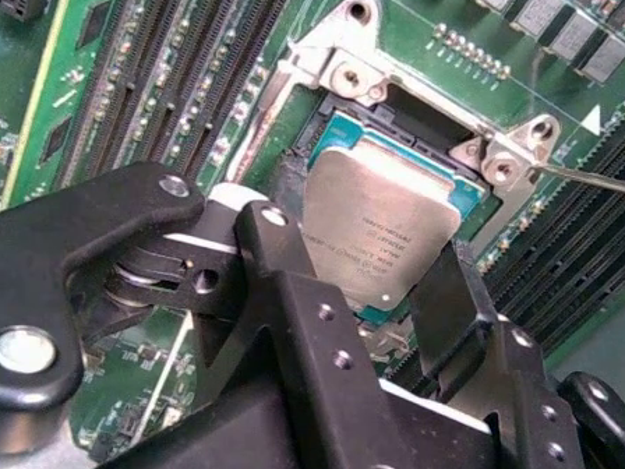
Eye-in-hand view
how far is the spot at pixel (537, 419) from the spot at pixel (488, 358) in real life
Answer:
about 2.5 cm
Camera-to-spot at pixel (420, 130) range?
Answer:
about 14.3 cm
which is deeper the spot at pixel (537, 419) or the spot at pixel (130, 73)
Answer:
the spot at pixel (130, 73)
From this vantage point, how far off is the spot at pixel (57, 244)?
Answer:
about 7.8 cm
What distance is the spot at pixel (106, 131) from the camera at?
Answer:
about 14.1 cm
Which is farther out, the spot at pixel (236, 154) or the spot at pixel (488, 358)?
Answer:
the spot at pixel (236, 154)
